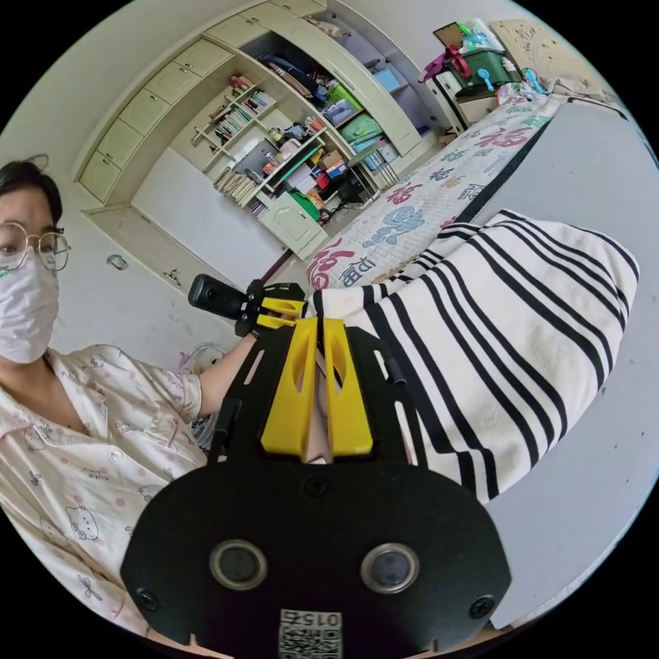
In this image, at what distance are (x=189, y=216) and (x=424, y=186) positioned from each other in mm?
4019

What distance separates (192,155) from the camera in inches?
93.72

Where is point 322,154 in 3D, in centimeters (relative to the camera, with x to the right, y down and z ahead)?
(-7.7, -289.5, 274.4)

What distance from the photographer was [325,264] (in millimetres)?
895

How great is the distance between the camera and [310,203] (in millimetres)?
3125

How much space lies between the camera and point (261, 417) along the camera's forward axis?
68mm

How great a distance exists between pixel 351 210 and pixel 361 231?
9.568 ft

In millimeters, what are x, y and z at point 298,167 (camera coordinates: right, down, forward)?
(-479, -2628, 2773)

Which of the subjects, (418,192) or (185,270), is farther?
(185,270)

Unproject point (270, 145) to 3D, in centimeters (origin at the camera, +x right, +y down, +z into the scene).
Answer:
(-94.0, -305.2, 259.1)

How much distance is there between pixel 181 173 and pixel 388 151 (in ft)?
11.909

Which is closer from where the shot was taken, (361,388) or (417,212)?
(361,388)

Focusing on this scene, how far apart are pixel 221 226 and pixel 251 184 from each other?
47.57 inches

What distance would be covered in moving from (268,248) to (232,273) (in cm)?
91.0

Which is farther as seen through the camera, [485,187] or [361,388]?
[485,187]

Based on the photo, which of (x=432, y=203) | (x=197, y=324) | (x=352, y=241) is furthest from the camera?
(x=197, y=324)

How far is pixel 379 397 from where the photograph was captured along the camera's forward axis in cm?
7.6

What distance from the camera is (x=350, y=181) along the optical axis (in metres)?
2.736

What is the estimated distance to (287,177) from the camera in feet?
9.269

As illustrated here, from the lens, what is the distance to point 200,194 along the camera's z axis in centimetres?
285.3

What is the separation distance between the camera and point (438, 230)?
559 mm

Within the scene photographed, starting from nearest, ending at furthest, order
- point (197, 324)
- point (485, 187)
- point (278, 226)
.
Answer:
point (485, 187) < point (197, 324) < point (278, 226)

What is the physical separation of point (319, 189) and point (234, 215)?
1.658 meters
